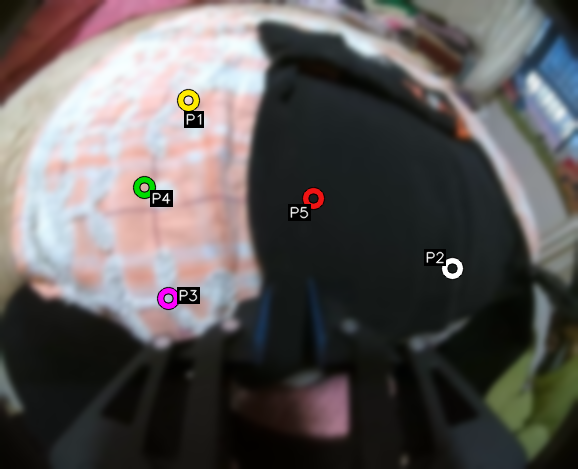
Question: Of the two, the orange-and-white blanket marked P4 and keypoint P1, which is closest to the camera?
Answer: The orange-and-white blanket marked P4.

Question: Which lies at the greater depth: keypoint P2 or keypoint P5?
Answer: Keypoint P2.

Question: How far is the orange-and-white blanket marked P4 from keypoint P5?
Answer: 3.9 inches.

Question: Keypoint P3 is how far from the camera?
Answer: 4.0 inches.

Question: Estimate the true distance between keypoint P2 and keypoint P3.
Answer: 7.9 inches.

